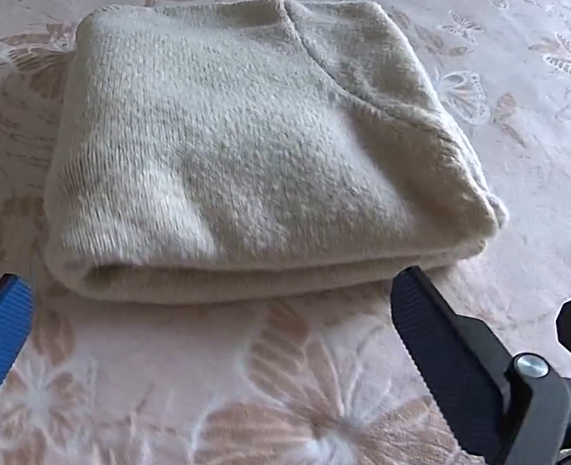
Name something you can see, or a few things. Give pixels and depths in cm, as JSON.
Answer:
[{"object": "bedspread", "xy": [285, 417], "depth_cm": 21.7}]

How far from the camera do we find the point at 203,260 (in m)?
0.213

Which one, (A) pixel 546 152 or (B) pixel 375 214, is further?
(A) pixel 546 152

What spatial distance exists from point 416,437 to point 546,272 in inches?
5.87

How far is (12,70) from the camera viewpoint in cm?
33.0

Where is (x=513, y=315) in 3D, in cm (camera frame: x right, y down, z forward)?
(14.6, 5.8, 26.3)

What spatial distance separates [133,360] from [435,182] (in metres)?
0.180

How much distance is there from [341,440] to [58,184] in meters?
0.189

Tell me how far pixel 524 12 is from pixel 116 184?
614 mm

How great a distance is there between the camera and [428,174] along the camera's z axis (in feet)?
0.774

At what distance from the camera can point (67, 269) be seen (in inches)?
7.79

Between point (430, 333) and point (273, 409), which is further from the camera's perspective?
point (273, 409)

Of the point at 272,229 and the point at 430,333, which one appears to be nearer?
the point at 430,333

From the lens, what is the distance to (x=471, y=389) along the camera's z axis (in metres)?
0.082

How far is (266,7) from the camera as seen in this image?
1.073 ft

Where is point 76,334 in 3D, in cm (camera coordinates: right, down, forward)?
(-10.7, 5.8, 22.0)

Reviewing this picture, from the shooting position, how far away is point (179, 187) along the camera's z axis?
214 millimetres

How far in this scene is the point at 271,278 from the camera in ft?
0.781
